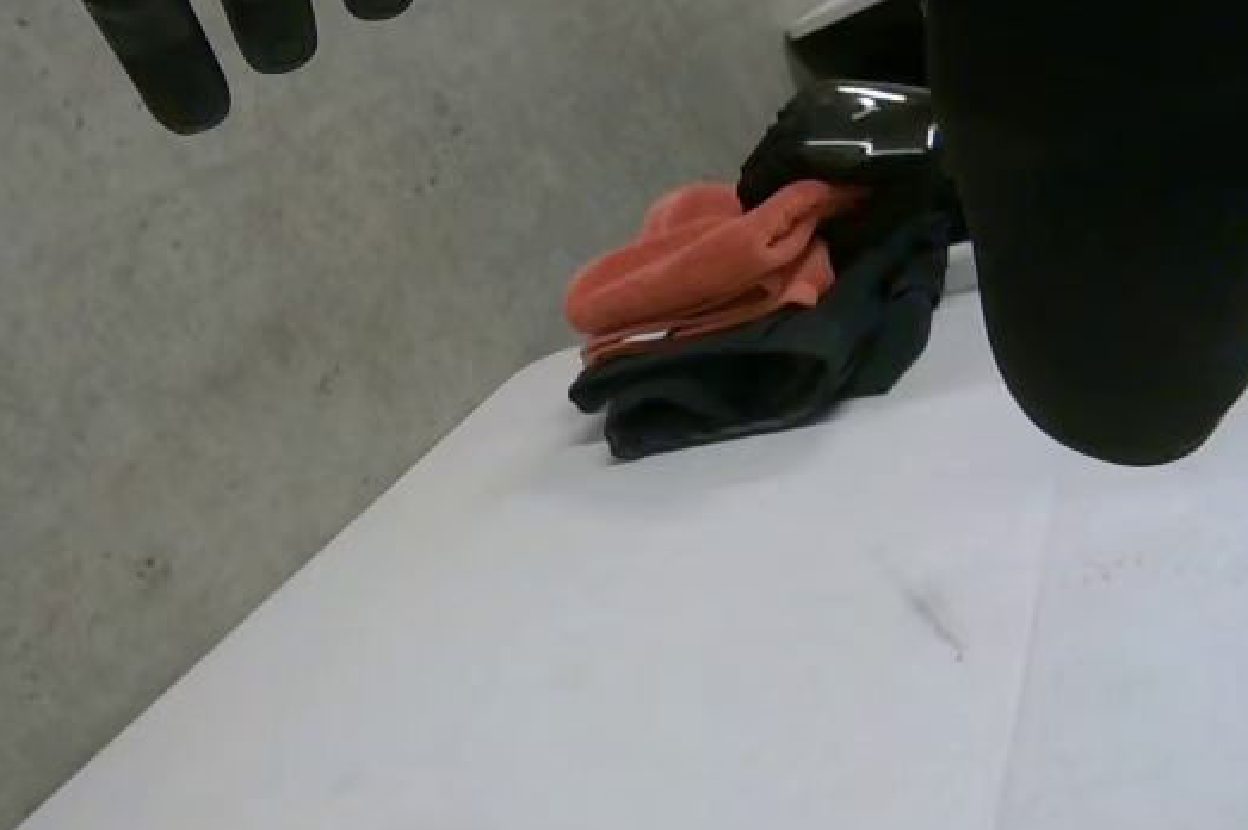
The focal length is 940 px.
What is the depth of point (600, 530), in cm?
54.5
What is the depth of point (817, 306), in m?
0.548
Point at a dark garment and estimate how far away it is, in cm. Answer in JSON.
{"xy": [769, 375], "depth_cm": 55.0}
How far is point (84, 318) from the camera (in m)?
0.643
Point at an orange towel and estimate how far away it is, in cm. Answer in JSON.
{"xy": [709, 268], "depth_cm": 56.0}
